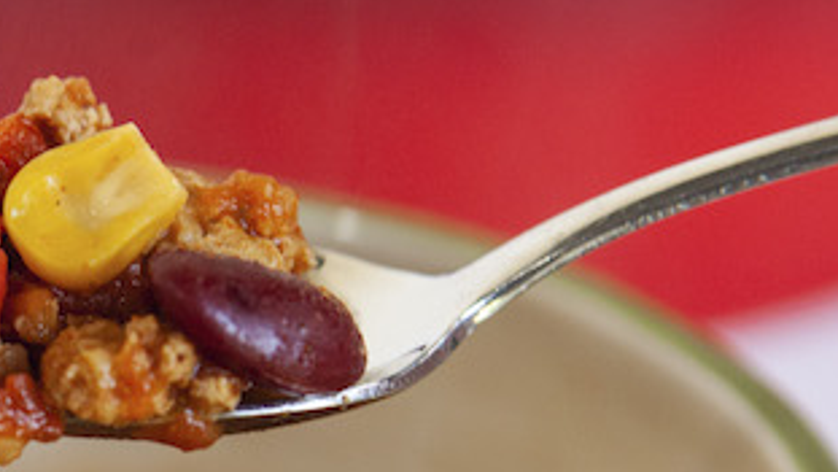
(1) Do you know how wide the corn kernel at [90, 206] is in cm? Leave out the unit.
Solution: 1.0
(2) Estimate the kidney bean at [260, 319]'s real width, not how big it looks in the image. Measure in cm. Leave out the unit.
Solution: 0.8
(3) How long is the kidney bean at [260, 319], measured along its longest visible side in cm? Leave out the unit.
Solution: 1.7
